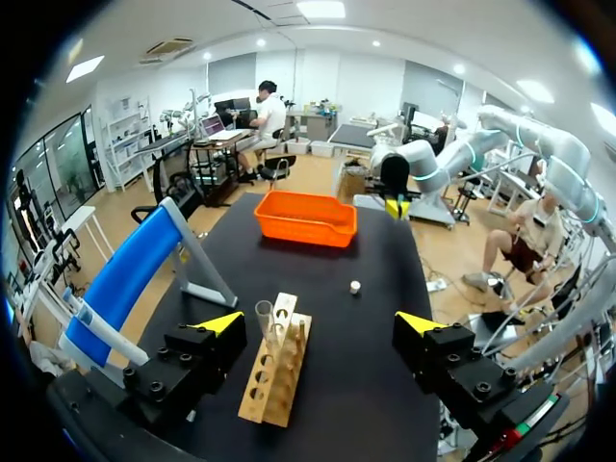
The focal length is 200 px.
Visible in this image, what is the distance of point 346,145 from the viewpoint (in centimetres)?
162.5

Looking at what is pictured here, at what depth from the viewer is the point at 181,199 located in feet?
3.880

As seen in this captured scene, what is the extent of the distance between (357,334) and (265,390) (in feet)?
0.771

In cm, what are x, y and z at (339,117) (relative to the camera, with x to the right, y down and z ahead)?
(51.2, -298.5, 431.4)

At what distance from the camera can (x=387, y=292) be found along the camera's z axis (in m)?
0.494

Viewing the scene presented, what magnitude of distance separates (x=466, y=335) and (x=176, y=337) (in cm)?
12.7

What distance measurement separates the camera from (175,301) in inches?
16.21

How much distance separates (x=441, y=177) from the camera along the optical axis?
522 mm

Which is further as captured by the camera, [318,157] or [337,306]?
[318,157]

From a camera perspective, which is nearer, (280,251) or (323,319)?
(323,319)

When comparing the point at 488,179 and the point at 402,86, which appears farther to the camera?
the point at 402,86

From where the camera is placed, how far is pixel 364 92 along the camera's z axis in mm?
3852

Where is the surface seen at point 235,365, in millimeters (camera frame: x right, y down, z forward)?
(-164, 247, 327)

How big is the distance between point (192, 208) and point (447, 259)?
7.333 ft

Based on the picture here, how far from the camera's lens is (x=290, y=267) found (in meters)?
0.538

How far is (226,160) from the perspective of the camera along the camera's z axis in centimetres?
239.6

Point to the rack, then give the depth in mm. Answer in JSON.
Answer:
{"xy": [274, 376], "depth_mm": 260}

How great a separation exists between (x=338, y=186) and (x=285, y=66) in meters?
3.964
